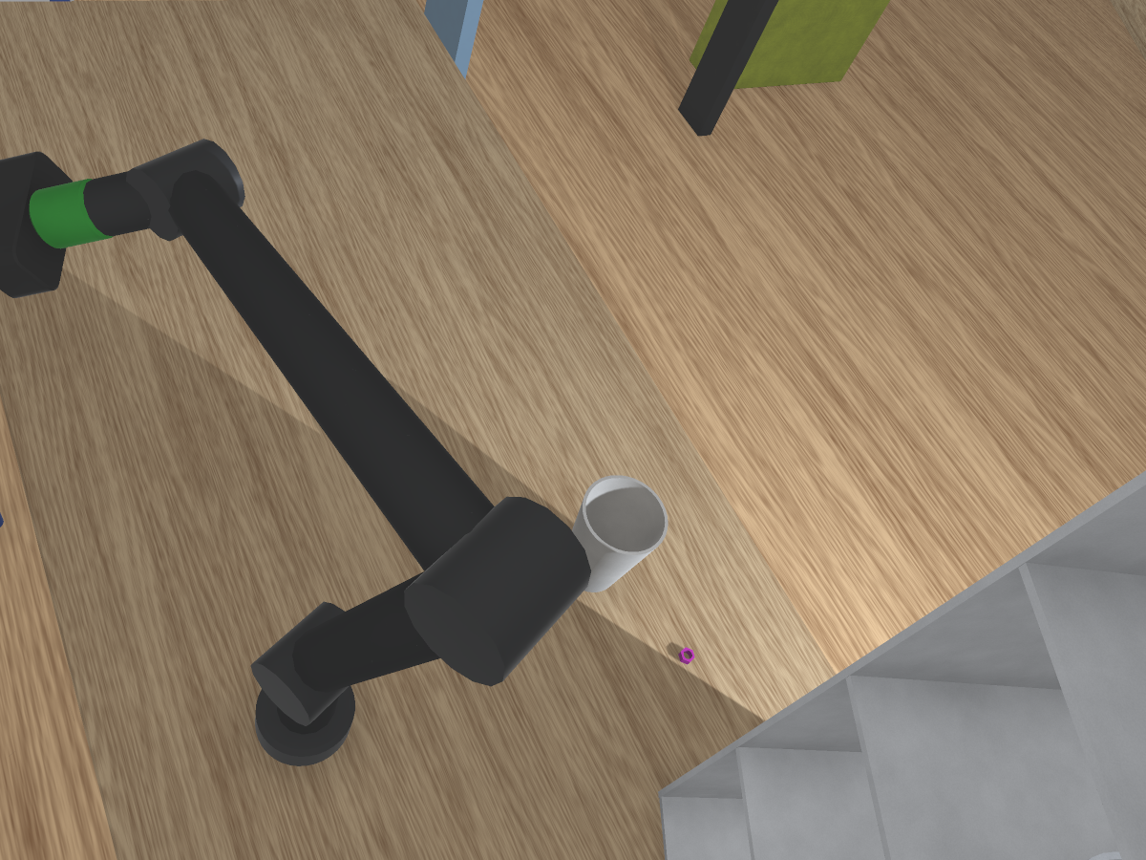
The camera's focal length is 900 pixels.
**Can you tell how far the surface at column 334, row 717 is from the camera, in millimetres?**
around 694 mm

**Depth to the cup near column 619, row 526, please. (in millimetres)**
around 861 mm

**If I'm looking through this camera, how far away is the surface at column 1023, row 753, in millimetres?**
around 534 mm

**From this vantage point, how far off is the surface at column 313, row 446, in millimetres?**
around 860 mm

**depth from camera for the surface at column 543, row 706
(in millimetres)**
around 783 mm

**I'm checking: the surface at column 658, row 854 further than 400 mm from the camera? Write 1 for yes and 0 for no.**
1

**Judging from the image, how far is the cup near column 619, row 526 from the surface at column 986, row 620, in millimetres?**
around 429 mm

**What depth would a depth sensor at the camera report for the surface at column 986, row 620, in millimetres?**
around 467 mm

